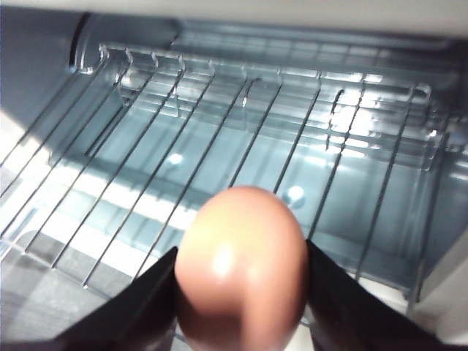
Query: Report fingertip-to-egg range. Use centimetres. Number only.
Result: 3.7
